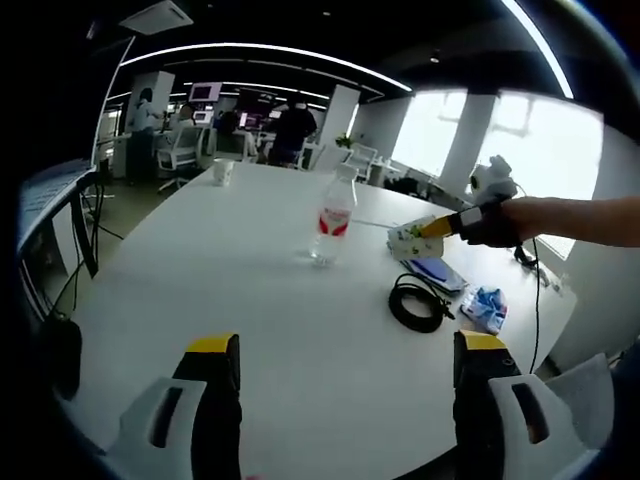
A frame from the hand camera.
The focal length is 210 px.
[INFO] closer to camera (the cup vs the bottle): bottle
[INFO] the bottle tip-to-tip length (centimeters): 17.2
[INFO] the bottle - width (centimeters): 4.9
